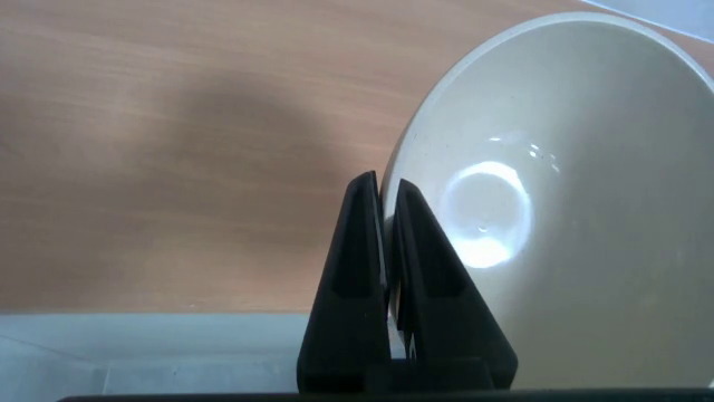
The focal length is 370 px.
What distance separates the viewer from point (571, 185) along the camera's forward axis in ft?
0.511

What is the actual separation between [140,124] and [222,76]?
0.084 metres

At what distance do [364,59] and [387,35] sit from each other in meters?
0.071

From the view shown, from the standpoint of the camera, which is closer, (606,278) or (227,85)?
(606,278)

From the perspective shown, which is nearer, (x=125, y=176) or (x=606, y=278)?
(x=606, y=278)

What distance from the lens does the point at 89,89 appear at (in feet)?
0.846

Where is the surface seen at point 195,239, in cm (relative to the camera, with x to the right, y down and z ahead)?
(-10.1, 2.2, 23.2)

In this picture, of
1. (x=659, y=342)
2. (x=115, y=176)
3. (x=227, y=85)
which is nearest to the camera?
(x=659, y=342)

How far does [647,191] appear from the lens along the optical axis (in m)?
0.143

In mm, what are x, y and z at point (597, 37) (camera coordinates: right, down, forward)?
(76, -53, 114)

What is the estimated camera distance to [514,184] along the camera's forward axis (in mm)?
158

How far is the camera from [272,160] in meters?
0.284

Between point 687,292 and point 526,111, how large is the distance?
88mm

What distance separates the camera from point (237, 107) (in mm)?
297

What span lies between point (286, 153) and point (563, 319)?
0.719ft

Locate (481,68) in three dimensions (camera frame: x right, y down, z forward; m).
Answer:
(0.041, -0.045, 0.120)

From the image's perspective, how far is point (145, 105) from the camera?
0.878 feet

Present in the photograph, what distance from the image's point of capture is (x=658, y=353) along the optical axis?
0.424 feet

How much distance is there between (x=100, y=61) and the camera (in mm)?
273

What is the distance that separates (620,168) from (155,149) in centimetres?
26.9

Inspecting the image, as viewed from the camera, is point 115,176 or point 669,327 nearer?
point 669,327

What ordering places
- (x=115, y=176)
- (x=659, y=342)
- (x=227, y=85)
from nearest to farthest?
1. (x=659, y=342)
2. (x=115, y=176)
3. (x=227, y=85)

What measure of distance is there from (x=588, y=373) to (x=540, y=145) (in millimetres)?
90
